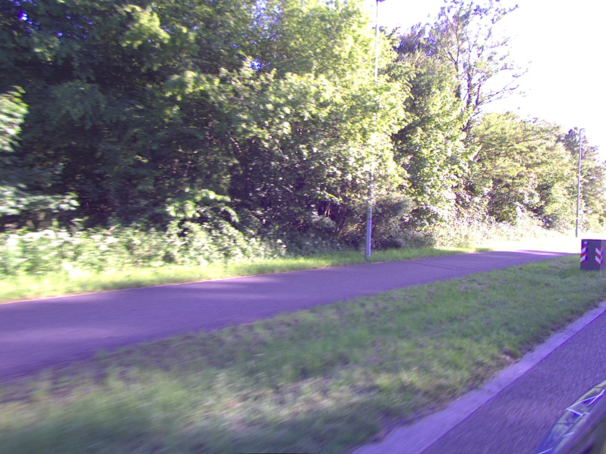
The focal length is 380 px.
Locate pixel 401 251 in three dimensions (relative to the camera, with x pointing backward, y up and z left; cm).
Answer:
(-1512, -93, -386)

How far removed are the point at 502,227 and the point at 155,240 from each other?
23.0 meters

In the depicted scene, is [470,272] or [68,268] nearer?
[68,268]

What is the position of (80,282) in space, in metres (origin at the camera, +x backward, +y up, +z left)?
(-6.72, -0.99, 4.14)

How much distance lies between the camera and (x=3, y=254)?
6640mm

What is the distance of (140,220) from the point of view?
366 inches

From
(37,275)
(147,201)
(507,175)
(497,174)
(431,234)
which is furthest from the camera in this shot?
(497,174)

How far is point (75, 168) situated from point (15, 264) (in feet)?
29.3

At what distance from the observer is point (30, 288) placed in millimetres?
5926

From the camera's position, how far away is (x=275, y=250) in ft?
36.3

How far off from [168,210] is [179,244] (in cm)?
135

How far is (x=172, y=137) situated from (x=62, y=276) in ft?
15.8

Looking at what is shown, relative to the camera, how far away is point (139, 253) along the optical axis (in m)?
8.60

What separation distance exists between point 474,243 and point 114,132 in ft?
57.5

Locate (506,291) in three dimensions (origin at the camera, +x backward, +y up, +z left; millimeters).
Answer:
(-8514, -1345, -4398)

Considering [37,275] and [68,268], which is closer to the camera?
[37,275]

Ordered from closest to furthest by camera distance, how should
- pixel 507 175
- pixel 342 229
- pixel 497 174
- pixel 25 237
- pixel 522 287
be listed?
pixel 25 237 < pixel 522 287 < pixel 342 229 < pixel 507 175 < pixel 497 174

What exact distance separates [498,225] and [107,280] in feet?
81.6

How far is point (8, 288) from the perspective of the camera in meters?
5.80

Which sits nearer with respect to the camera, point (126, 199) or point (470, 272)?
point (126, 199)

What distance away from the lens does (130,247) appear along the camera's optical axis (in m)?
8.59

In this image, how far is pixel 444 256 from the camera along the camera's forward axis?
15.1 m

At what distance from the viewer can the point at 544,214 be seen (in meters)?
36.8
